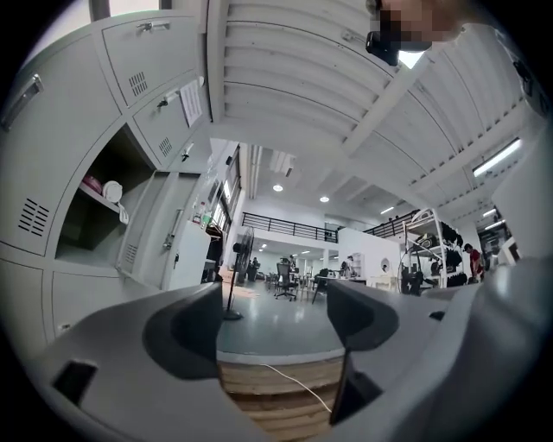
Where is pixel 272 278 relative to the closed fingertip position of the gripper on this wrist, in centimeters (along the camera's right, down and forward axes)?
(-18.8, 203.8, 437.1)

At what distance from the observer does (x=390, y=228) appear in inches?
201.34

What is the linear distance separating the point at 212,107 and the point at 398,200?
729.9 centimetres

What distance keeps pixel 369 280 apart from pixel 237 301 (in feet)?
14.667

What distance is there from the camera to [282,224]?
5.730m

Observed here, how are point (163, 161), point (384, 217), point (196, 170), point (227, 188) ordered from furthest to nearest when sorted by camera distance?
1. point (384, 217)
2. point (227, 188)
3. point (196, 170)
4. point (163, 161)

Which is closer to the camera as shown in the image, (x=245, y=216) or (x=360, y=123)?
(x=360, y=123)

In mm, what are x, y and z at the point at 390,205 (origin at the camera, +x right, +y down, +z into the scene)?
(5387, -713, 5027)

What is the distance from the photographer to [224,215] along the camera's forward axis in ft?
13.853

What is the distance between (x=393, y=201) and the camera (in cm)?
479.4

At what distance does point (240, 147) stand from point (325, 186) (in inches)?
144.09

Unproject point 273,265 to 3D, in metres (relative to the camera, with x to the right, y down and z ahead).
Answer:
(-0.169, 1.838, 5.178)

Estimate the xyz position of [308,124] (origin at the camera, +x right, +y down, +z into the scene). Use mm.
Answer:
(432, -1330, 1533)

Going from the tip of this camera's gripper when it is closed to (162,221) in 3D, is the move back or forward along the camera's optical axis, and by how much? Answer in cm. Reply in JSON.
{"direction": "forward", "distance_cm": 23.7}

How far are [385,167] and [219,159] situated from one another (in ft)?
9.927

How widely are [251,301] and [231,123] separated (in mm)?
3273

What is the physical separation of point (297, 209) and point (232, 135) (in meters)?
4.811

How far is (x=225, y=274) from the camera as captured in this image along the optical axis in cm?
411.4

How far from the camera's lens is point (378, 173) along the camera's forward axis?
184.2 cm

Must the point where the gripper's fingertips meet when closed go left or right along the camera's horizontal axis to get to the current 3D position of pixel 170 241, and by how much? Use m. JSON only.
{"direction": "left", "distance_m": 0.330}

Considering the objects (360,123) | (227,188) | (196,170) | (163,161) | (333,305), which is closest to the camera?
(333,305)

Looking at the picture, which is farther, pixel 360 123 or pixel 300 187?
pixel 300 187

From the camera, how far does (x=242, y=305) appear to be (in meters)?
2.259

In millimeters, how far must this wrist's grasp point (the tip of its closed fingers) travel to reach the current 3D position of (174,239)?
380

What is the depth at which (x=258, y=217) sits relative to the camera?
5753 mm

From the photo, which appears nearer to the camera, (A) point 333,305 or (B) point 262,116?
(A) point 333,305

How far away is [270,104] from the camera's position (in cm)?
133.6
